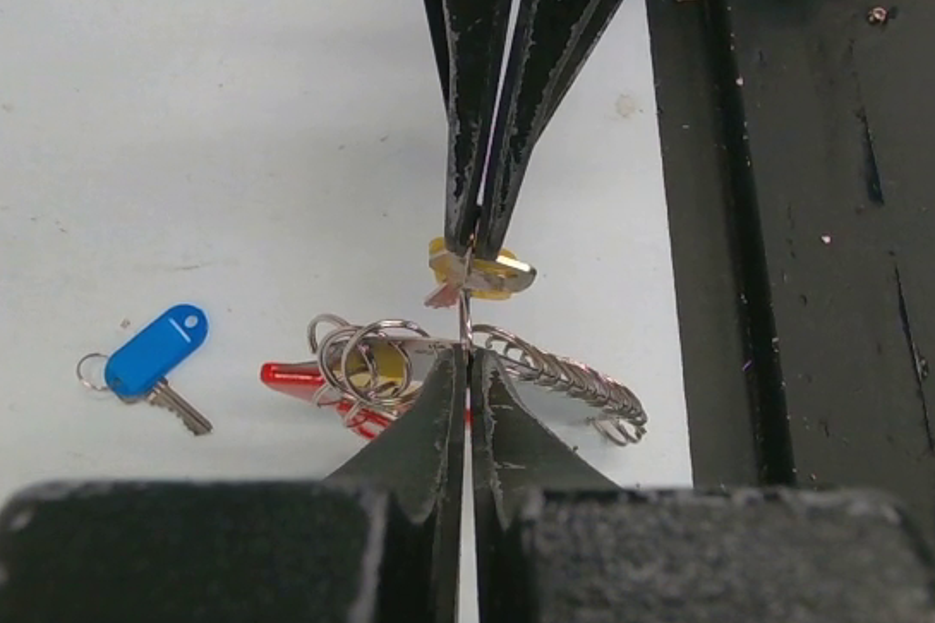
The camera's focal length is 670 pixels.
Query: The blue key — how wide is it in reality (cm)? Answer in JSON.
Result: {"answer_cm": 2.2}
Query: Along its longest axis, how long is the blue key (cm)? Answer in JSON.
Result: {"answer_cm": 4.9}
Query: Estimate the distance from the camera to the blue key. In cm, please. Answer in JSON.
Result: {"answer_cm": 29.2}
